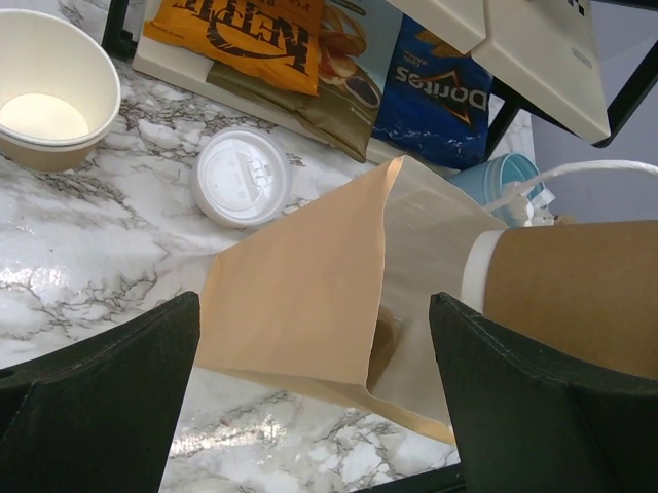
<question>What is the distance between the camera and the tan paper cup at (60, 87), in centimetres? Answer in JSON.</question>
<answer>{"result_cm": 31.5}</answer>
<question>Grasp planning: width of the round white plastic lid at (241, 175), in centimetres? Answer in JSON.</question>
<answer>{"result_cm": 9.3}</answer>
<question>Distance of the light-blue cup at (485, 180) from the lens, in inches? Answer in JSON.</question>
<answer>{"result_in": 18.2}</answer>
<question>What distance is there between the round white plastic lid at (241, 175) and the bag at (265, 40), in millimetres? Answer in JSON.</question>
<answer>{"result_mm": 136}</answer>
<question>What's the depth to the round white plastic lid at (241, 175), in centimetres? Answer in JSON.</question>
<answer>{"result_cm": 38.4}</answer>
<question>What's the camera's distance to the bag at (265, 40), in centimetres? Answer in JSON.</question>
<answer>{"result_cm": 39.1}</answer>
